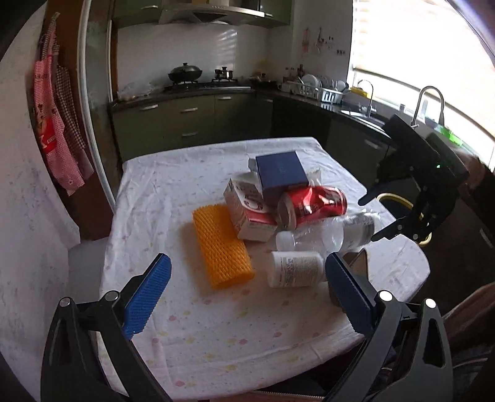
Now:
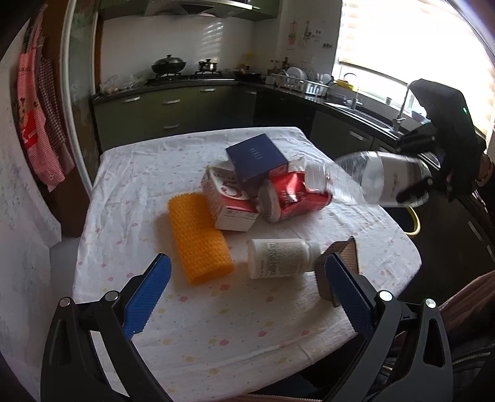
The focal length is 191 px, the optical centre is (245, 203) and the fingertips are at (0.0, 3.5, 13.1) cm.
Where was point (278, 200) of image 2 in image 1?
[295, 212]
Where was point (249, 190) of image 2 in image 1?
[269, 202]
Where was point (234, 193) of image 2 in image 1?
[256, 206]
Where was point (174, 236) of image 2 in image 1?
[200, 245]
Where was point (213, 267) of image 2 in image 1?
[235, 274]
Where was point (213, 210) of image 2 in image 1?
[236, 221]
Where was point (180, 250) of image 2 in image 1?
[206, 258]
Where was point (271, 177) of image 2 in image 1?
[289, 190]
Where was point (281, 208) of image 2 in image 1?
[297, 219]
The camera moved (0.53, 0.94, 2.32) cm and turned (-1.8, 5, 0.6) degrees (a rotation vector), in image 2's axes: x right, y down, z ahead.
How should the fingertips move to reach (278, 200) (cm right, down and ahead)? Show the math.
In image 1: (295, 212)
Lens distortion: small
With the camera's turn undone = (295, 212) rotated by (1.8, -5, -0.6) degrees = (278, 205)
Parallax in y = 205 - 200 = 5 px, too small to triangulate
Estimated depth ≈ 25.2 cm
Right of the camera = (x - centre x) * depth / focal length = (278 - 245) * 25.2 / 191 = 4.4 cm
Down from the camera = (y - centre y) * depth / focal length = (200 - 203) * 25.2 / 191 = -0.4 cm
Offset = (right, down, depth) - fingertips = (4.4, -0.4, 25.2) - (0.0, 3.5, 13.1) = (4.4, -3.9, 12.1) cm
Between the fingers? no
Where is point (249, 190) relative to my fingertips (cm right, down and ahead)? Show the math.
In image 1: (269, 202)
Lens distortion: small
With the camera's turn undone = (269, 202) rotated by (1.8, -5, -0.6) degrees = (252, 196)
Parallax in y = 196 - 190 = 6 px, too small to triangulate
Estimated depth ≈ 29.0 cm
Right of the camera = (x - centre x) * depth / focal length = (249 - 245) * 29.0 / 191 = 0.6 cm
Down from the camera = (y - centre y) * depth / focal length = (190 - 203) * 29.0 / 191 = -2.0 cm
Offset = (right, down, depth) - fingertips = (0.6, -2.0, 29.0) - (0.0, 3.5, 13.1) = (0.6, -5.5, 15.9) cm
Between the fingers? no
